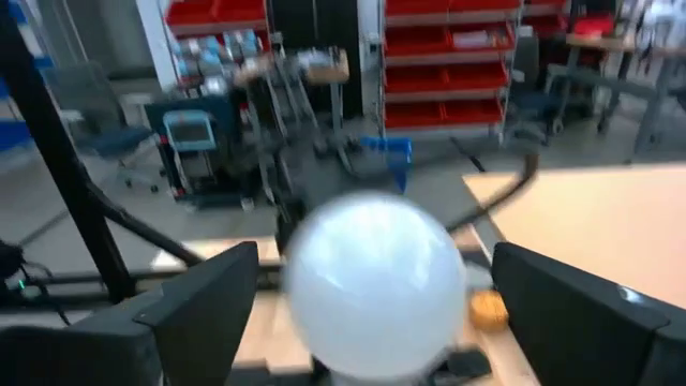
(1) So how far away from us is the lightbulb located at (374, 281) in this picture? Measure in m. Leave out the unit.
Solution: 0.105
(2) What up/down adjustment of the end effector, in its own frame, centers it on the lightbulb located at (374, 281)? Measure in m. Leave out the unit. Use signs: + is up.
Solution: -0.005
